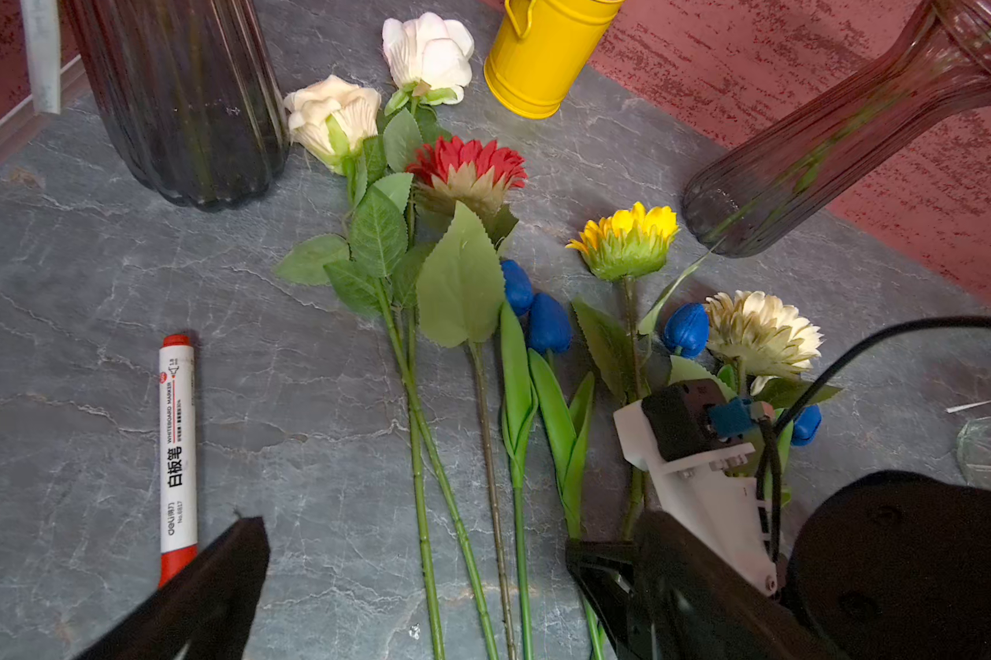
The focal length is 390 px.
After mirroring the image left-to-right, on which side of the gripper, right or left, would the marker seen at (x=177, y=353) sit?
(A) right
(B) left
(A) right
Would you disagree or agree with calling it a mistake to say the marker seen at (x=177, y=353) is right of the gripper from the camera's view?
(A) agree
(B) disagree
(A) agree
